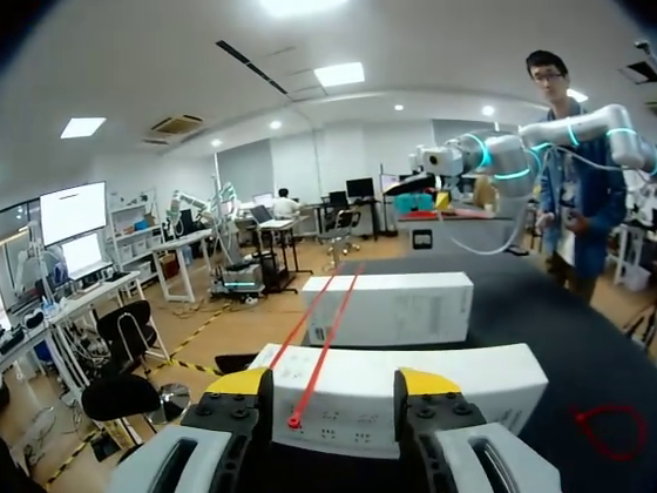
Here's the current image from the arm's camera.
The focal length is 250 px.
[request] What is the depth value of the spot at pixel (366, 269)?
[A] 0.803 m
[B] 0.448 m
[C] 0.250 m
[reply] [A] 0.803 m
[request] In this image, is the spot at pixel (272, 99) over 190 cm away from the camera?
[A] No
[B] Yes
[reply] [B] Yes
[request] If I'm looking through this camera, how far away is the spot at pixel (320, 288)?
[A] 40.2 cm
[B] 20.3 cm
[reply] [A] 40.2 cm
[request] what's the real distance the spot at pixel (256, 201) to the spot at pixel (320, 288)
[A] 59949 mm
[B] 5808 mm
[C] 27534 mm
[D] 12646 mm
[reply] [B] 5808 mm
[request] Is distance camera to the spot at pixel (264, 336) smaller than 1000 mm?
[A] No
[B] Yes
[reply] [A] No
